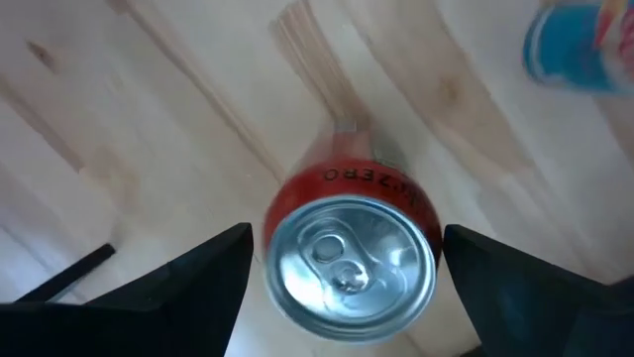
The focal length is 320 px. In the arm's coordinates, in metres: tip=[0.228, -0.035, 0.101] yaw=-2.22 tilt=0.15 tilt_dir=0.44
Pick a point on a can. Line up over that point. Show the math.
Can: at (353, 238)
Spot straight below the gripper: (349, 237)
Error right in the image ≈ 0.002 m
Error up in the image ≈ 0.008 m
Image right, in the arm's axes = (cos(yaw), sin(yaw)) = (cos(-2.22), sin(-2.22)) = (-0.605, -0.797)
Image up, in the arm's axes = (-sin(yaw), cos(yaw)) = (0.797, -0.605)
Move = error right × image right + error up × image up = 0.002 × (-0.605, -0.797) + 0.008 × (0.797, -0.605) = (0.005, -0.006) m
Target = tip + move = (0.228, -0.035) + (0.005, -0.006) = (0.233, -0.041) m
Length of the move = √(0.005² + (-0.006)²) = 0.008 m
Lined up before moving (within 0.02 m)? 0.008 < 0.02, so yes
